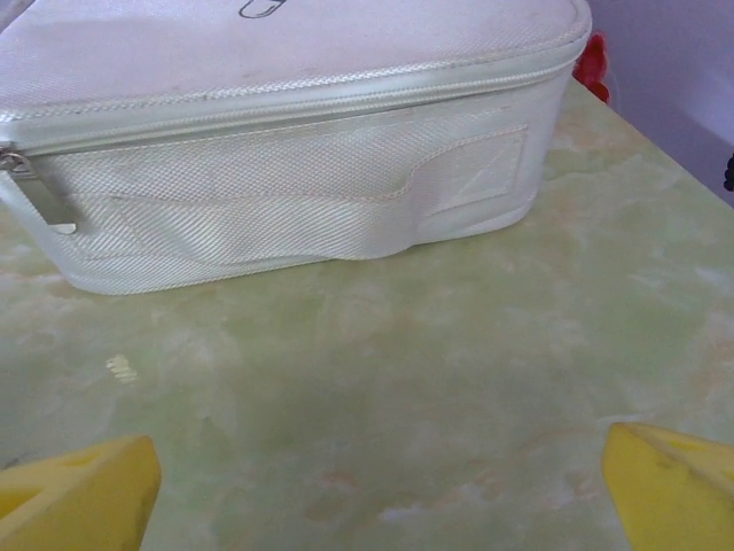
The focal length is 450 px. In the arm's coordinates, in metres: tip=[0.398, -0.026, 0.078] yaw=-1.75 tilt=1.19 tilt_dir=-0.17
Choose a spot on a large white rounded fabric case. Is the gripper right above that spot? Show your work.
Large white rounded fabric case: pixel (287, 137)
Going straight down, the gripper lands at: (388, 534)
Offset right in the picture: about -0.029 m
Offset up in the picture: about 0.111 m
Picture right, in the arm's axes = (cos(yaw), sin(yaw)) = (cos(-1.75), sin(-1.75)) = (-0.178, -0.984)
Picture up, in the arm's axes = (-sin(yaw), cos(yaw)) = (0.984, -0.178)
Move = offset right * picture right + offset up * picture up = -0.029 * (-0.178, -0.984) + 0.111 * (0.984, -0.178) = (0.114, 0.009) m
Target = tip + move = (0.398, -0.026) + (0.114, 0.009) = (0.512, -0.017) m
Length of the move = sqrt(0.114^2 + 0.009^2) = 0.114 m
Lined up (within 0.02 m)? 0.114 >= 0.02, so no
